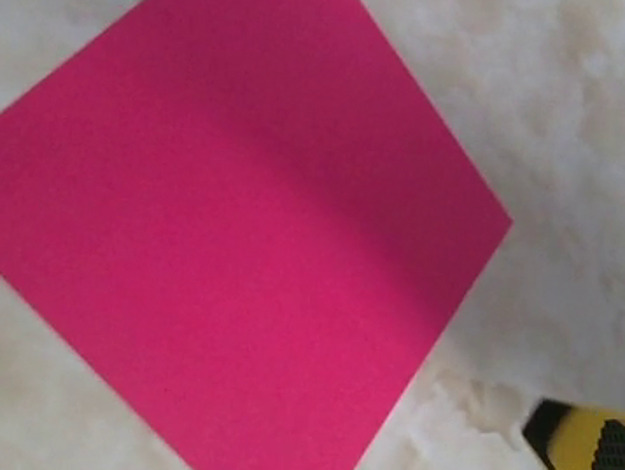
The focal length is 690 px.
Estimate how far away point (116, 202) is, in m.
0.236
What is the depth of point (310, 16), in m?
0.289
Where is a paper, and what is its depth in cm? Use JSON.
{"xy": [233, 204], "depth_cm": 26.0}
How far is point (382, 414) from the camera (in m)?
0.285
